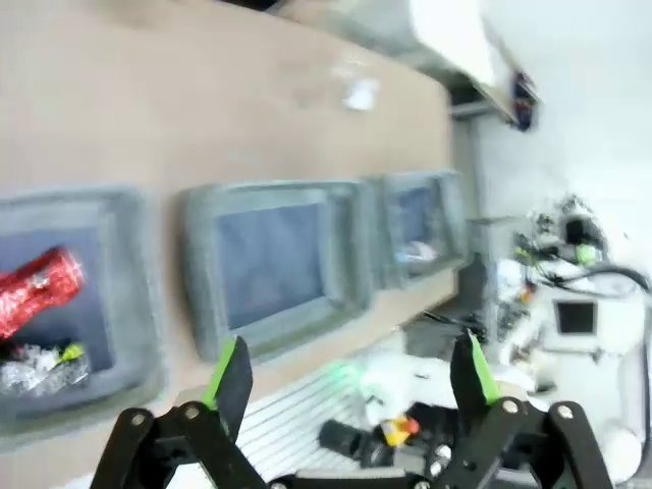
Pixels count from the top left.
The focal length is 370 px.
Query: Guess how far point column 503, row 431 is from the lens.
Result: 8.5 centimetres
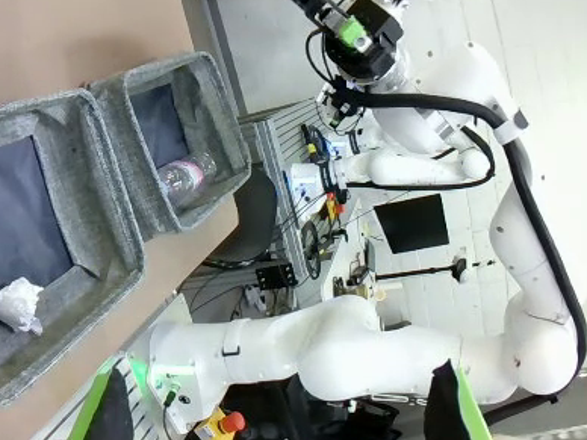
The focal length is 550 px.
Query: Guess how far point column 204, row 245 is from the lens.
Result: 92.8 centimetres
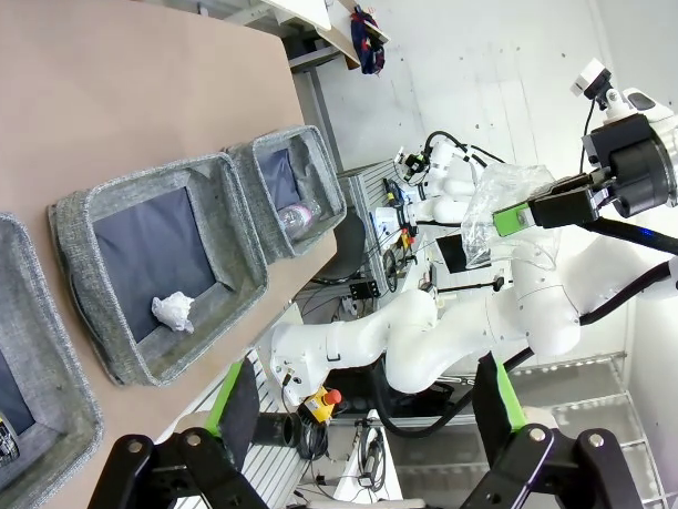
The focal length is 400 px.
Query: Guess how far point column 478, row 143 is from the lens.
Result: 321.2 centimetres
